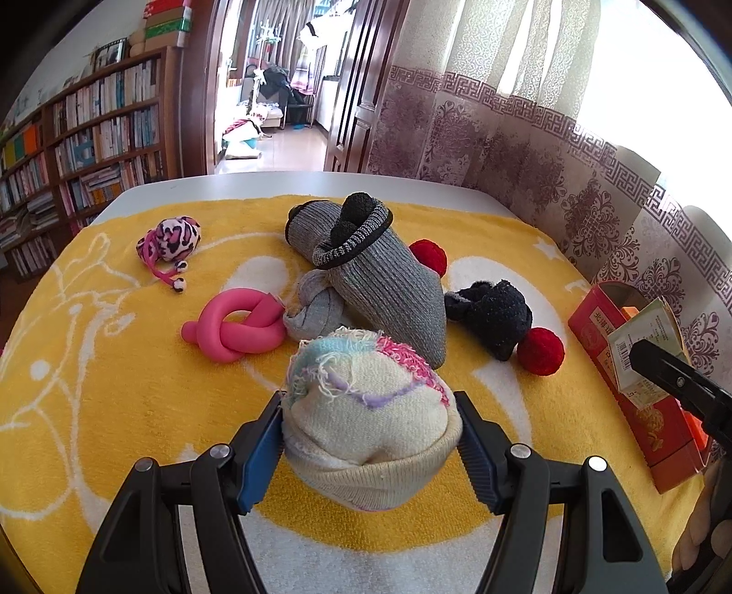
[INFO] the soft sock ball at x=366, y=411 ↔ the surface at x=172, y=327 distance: 0.168 m
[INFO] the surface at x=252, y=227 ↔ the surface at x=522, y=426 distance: 0.312 m
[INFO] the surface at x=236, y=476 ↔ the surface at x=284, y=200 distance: 0.341 m
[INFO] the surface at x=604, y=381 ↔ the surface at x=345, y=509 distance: 0.273 m
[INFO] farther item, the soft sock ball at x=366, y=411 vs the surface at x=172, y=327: The surface at x=172, y=327
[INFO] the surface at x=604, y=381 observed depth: 0.212 m
